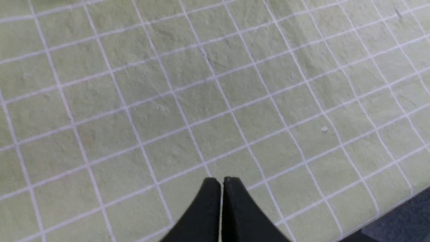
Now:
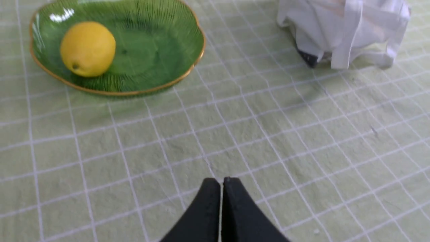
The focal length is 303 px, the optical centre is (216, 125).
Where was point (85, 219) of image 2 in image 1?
[63, 118]
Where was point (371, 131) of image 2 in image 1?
[395, 14]
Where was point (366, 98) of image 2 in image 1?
out of view
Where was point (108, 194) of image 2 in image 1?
[87, 89]
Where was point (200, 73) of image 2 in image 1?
out of view
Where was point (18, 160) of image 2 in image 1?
out of view
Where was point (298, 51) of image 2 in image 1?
out of view
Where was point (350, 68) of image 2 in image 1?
out of view
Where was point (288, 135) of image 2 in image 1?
[300, 19]
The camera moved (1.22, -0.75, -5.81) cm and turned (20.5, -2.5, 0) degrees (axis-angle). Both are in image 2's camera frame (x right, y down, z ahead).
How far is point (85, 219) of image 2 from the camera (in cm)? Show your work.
Match in image 1: (63, 118)
Lens distortion: small
With the camera's turn undone = (63, 118) rotated by (-20.5, 2.5, 0) degrees = (71, 229)
Parallax in x = 71 - 85 = -14 px
Pixels from centre = 71 - 216 = -145 px
Depth = (focal length * move right - pixels from centre * move ahead) / parallax = (303 * 1.22 - (-145) * (-5.81)) / (-14) = (369.66 - 842.45) / (-14) = -472.79 / (-14) = 33.8 cm
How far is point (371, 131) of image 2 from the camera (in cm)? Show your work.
Match in image 1: (395, 14)
Lens distortion: small
With the camera's turn undone = (395, 14) rotated by (-20.5, 2.5, 0) degrees = (401, 126)
Parallax in x = 401 - 371 = 30 px
Pixels from centre = 401 - 216 = 185 px
Depth = (focal length * move right - pixels from centre * move ahead) / parallax = (303 * 1.22 - 185 * (-5.81)) / 30 = (369.66 - (-1074.85)) / 30 = 1444.51 / 30 = 48.2 cm
